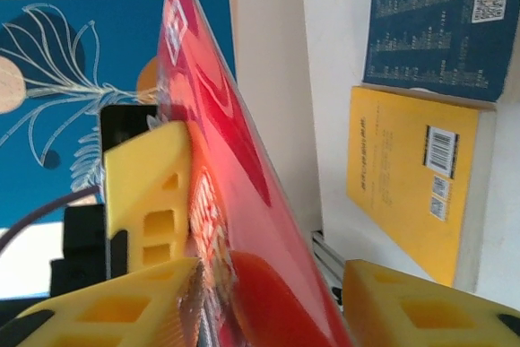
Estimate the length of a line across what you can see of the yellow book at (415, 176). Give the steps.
True span ≈ 14.2 cm
Endpoints: (407, 252), (425, 96)
Apparent span = sqrt((425 - 407)^2 + (252 - 96)^2) = 157 px
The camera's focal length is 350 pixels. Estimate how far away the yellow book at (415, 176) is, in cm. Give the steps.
Distance from the camera = focal length * true span / apparent span = 350 * 14.2 / 157 = 31.7 cm
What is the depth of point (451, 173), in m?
0.258
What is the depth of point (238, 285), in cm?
8.2
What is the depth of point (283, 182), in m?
0.700
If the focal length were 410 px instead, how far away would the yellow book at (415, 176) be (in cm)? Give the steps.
Distance from the camera = focal length * true span / apparent span = 410 * 14.2 / 157 = 37.1 cm
